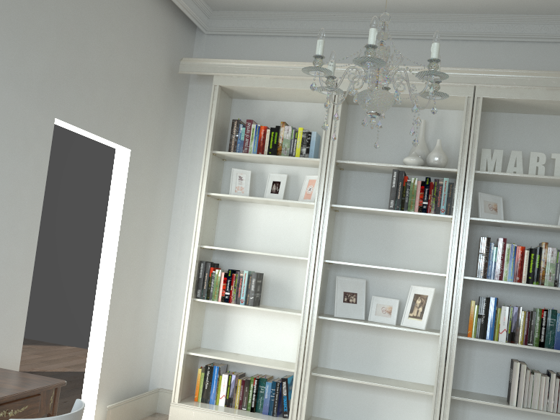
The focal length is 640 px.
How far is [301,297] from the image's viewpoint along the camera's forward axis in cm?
497

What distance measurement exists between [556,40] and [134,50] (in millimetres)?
3037

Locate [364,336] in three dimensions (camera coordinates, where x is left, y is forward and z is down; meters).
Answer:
(-0.64, 4.81, 0.96)

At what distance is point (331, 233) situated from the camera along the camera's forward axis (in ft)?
16.0

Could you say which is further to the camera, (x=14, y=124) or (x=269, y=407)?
(x=269, y=407)

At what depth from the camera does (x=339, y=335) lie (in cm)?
486

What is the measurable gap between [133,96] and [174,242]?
1.31 metres

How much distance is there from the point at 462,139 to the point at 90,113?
2481mm

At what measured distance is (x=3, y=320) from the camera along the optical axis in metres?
3.44

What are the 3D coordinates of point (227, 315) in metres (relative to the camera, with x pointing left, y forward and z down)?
(0.42, 5.11, 0.85)

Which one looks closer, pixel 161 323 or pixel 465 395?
pixel 465 395

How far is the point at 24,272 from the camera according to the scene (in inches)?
141

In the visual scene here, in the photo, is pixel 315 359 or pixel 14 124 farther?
pixel 315 359

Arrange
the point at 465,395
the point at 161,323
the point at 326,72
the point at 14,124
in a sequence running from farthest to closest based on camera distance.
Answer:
the point at 161,323
the point at 465,395
the point at 14,124
the point at 326,72

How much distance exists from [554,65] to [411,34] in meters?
1.06

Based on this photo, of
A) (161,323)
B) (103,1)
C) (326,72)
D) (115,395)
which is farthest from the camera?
(161,323)

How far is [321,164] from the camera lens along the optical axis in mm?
4666

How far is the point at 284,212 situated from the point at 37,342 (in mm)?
4409

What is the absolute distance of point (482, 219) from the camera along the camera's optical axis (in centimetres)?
437

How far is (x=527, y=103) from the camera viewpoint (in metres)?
4.43

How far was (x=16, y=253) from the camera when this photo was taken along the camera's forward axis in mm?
3488

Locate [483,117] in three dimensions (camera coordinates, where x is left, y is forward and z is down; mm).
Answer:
(-1516, 4769, -685)

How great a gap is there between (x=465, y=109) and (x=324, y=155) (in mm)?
1028
